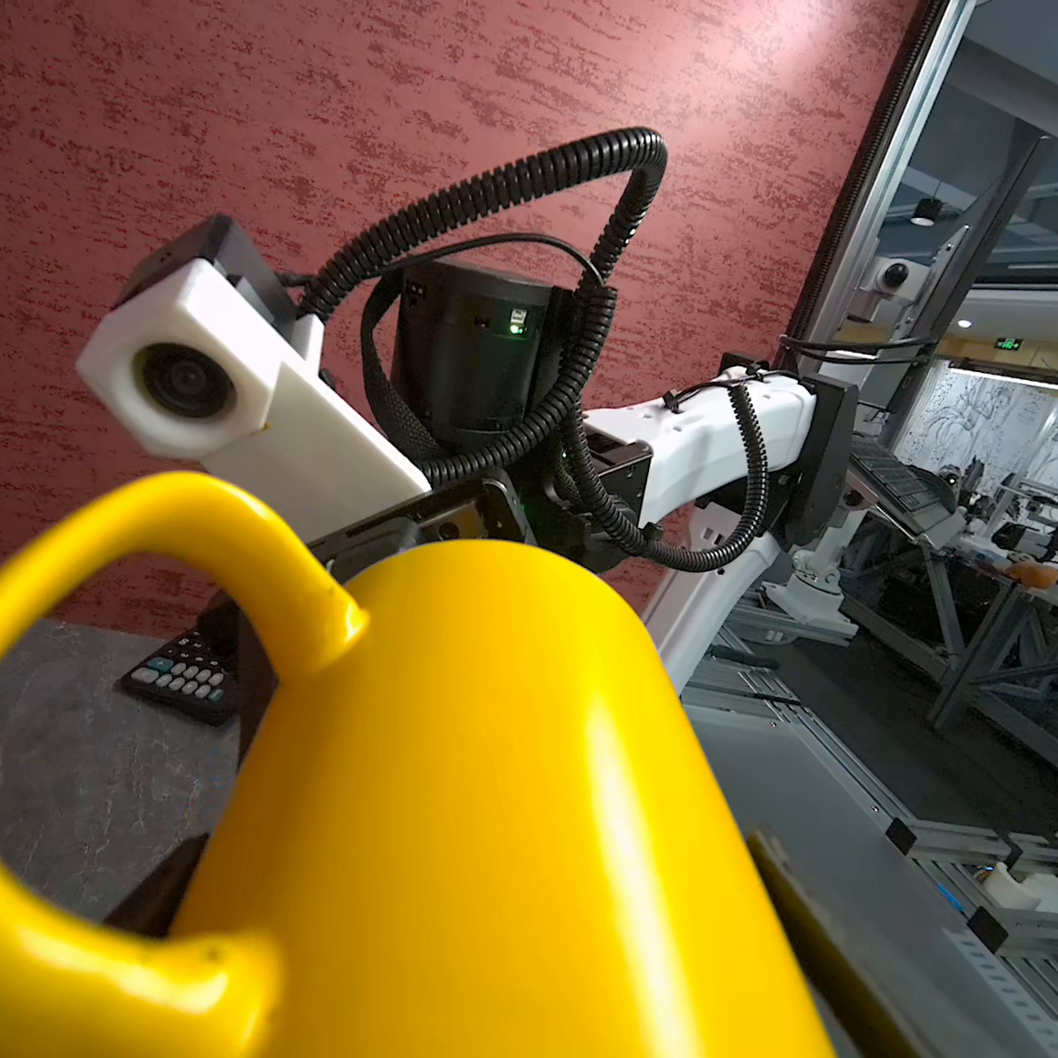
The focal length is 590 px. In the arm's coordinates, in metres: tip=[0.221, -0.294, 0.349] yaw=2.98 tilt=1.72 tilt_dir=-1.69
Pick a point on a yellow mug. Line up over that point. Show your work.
Yellow mug: at (490, 707)
Spot straight below the gripper: below the image
Gap right in the image ~ -0.007 m
Gap up in the image ~ -0.011 m (measured in the arm's xy plane; from this camera angle, the point appears above the landing spot)
Image right, in the arm's axes = (cos(yaw), sin(yaw)) = (cos(2.98), sin(2.98)) = (-0.987, 0.161)
Image up, in the arm's axes = (-sin(yaw), cos(yaw)) = (-0.161, -0.987)
Move = gap right * image right + gap up * image up = -0.007 * (-0.987, 0.161) + (-0.011) * (-0.161, -0.987) = (0.009, 0.010) m
Target = tip + move = (0.221, -0.294) + (0.009, 0.010) = (0.230, -0.284) m
Length of the move = sqrt(0.009**2 + 0.010**2) = 0.013 m
Already lined up (within 0.02 m)? 0.013 < 0.02, so yes
